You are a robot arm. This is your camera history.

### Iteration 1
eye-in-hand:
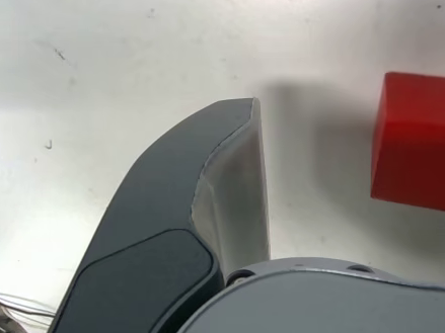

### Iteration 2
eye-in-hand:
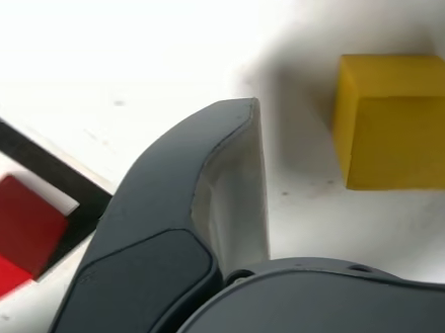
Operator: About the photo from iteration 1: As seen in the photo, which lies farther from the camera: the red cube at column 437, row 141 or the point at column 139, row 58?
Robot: point at column 139, row 58
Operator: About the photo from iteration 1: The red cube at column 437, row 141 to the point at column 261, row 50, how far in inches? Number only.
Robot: 3.4
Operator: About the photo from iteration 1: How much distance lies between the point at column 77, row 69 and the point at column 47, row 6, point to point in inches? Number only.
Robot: 1.4
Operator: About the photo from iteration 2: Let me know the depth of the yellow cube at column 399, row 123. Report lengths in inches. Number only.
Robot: 5.1
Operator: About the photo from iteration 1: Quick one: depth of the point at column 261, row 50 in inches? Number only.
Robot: 7.0
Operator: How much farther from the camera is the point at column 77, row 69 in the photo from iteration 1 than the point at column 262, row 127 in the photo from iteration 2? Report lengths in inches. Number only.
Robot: 1.6
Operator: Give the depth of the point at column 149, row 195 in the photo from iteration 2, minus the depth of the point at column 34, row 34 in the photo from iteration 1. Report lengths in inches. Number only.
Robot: -5.2
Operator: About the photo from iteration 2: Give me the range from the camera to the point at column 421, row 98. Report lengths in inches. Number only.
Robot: 4.9
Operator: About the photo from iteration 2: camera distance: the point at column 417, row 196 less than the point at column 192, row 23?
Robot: no
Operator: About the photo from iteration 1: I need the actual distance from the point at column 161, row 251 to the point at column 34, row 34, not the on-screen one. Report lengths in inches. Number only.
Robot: 7.5
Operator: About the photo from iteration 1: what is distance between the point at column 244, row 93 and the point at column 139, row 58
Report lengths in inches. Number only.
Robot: 2.3
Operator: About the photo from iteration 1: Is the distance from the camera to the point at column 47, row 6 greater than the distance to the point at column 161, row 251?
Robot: yes
